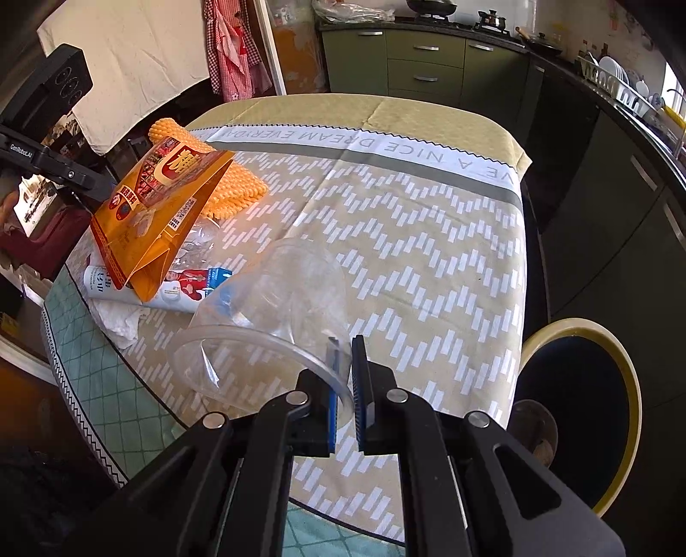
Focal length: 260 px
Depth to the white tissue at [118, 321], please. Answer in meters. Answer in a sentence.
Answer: From the viewpoint of this photo, the white tissue at [118, 321] is 0.151 meters away.
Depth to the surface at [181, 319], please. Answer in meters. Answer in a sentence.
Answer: From the viewpoint of this photo, the surface at [181, 319] is 0.177 meters away.
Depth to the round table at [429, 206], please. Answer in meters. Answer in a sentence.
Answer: From the viewpoint of this photo, the round table at [429, 206] is 0.206 meters away.
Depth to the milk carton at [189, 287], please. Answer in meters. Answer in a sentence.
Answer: From the viewpoint of this photo, the milk carton at [189, 287] is 0.160 meters away.
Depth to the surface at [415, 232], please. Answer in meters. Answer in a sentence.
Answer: From the viewpoint of this photo, the surface at [415, 232] is 0.193 meters away.
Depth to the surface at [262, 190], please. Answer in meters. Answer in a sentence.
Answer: From the viewpoint of this photo, the surface at [262, 190] is 0.228 meters away.
